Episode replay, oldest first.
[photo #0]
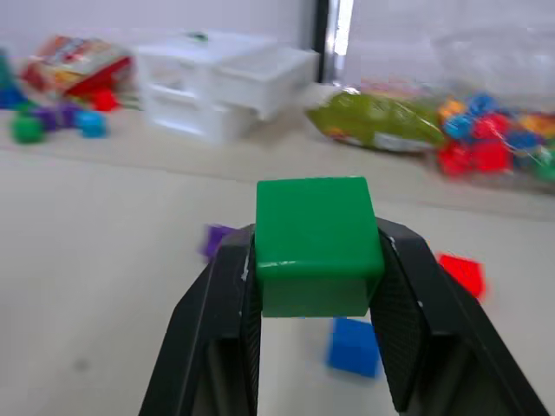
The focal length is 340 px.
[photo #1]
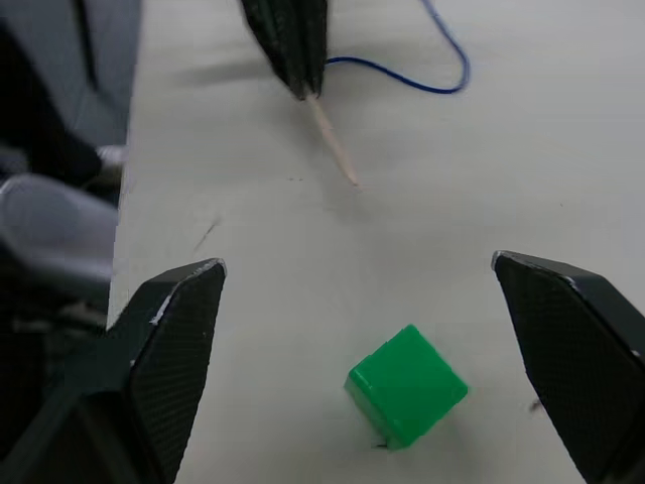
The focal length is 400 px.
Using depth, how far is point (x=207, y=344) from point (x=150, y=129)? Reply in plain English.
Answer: The segment joining point (x=207, y=344) and point (x=150, y=129) has a length of 0.164 metres.
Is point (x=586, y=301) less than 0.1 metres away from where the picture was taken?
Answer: yes
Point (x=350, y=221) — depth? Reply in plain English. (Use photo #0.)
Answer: The z-distance from the camera to point (x=350, y=221) is 0.082 metres.
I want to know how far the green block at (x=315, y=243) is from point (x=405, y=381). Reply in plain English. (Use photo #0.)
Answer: In the real scene, the green block at (x=315, y=243) and point (x=405, y=381) are separated by 0.033 metres, point to point.
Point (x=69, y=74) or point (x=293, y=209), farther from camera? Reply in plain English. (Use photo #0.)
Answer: Seen from the camera, of point (x=69, y=74) and point (x=293, y=209) the further one is point (x=69, y=74).
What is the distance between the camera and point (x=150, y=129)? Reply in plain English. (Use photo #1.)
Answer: The z-distance from the camera to point (x=150, y=129) is 0.214 metres.
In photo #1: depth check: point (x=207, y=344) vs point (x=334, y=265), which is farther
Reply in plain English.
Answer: Between point (x=207, y=344) and point (x=334, y=265), the more distant from the lens is point (x=334, y=265).
